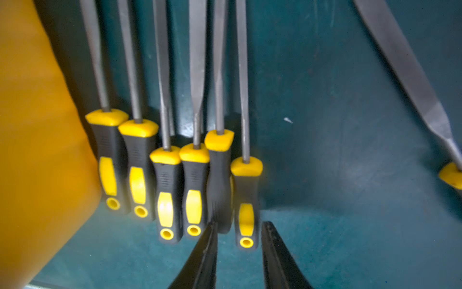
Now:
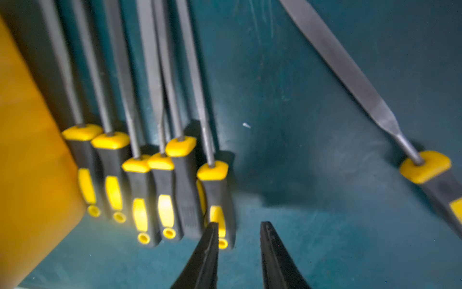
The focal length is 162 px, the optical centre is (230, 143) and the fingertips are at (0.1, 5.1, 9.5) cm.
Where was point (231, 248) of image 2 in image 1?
[255, 247]
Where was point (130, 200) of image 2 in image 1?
[155, 193]
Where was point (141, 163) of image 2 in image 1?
[171, 154]
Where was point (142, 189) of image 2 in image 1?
[170, 182]
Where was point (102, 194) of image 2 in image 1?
[124, 186]
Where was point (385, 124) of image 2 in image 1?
[436, 128]
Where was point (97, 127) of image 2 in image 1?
[124, 113]
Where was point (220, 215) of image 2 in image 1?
[250, 213]
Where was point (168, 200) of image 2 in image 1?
[197, 195]
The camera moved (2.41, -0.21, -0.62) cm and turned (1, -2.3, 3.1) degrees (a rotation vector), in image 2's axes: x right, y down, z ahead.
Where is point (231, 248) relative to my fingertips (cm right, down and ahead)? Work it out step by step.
In image 1: (255, 247)
Lens distortion: small
With the camera's turn undone = (255, 247) rotated by (-1, 2.3, -3.1) degrees = (268, 250)
Shift in x = 268 - 231 = 37 px
Pixels from centre = 268 - 230 = 38 px
Depth = (focal length · move right - pixels from centre · move ahead) / shift = (162 · 2.41 - 38 · (-0.62)) / 37 = (390.42 - (-23.56)) / 37 = 413.98 / 37 = 11.2 cm
Right of the camera ≈ 0.0 cm
Down from the camera ≈ 6.8 cm
Offset = (right, down, depth) - fingertips = (0.0, 6.8, 11.2) - (0.1, 5.1, 9.5) = (-0.1, 1.7, 1.7) cm
Between the fingers? no
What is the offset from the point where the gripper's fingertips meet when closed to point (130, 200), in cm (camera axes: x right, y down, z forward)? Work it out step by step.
In image 1: (155, 193)
Lens distortion: small
With the camera's turn undone = (155, 193) rotated by (-1, 2.3, -3.1) degrees = (165, 199)
Shift in x = 165 - 130 = 35 px
Pixels from centre = 165 - 230 = -65 px
Depth = (focal length · move right - pixels from centre · move ahead) / shift = (162 · 2.41 - (-65) · (-0.62)) / 35 = (390.42 - 40.3) / 35 = 350.12 / 35 = 10.0 cm
Right of the camera ≈ -6.2 cm
Down from the camera ≈ 3.3 cm
Offset = (right, down, depth) - fingertips = (-6.2, 3.3, 10.0) - (0.1, 5.1, 9.5) = (-6.3, -1.8, 0.5) cm
Between the fingers? no
